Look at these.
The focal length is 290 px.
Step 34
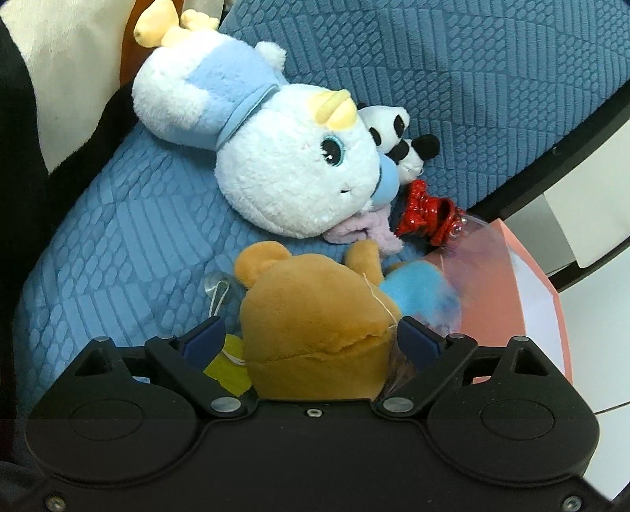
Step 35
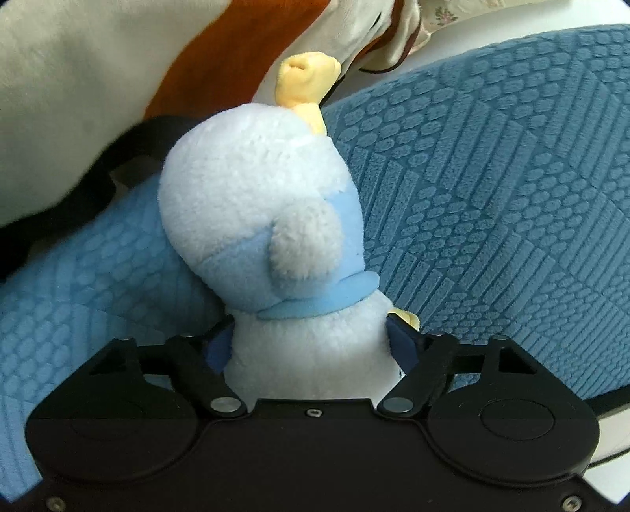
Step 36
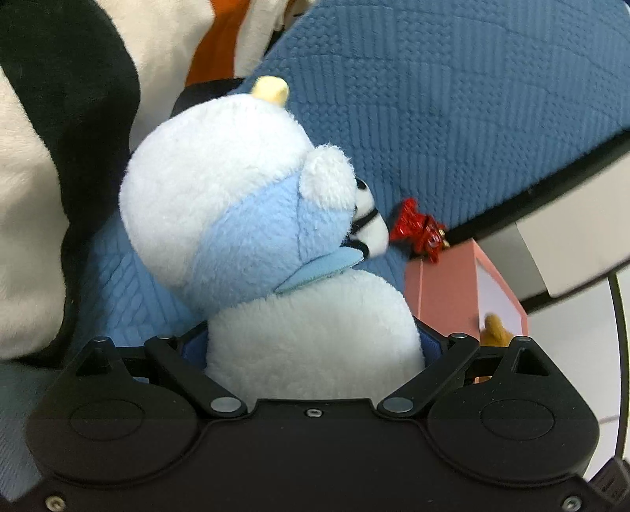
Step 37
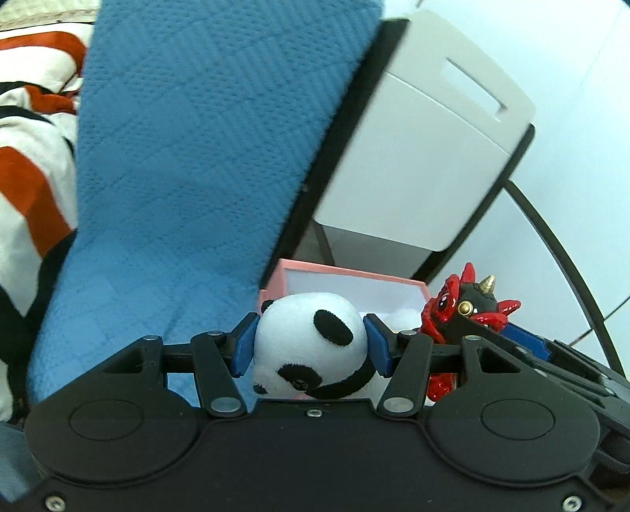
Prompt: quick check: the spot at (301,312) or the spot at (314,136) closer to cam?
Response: the spot at (301,312)

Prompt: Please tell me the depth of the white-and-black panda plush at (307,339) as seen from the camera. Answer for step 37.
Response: 127 millimetres

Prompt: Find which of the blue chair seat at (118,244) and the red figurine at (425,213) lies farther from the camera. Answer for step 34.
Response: the red figurine

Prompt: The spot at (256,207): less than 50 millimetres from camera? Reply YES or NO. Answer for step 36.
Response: NO

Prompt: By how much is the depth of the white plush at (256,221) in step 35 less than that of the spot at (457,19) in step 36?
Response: 101 millimetres

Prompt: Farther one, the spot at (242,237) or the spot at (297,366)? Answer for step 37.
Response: the spot at (242,237)

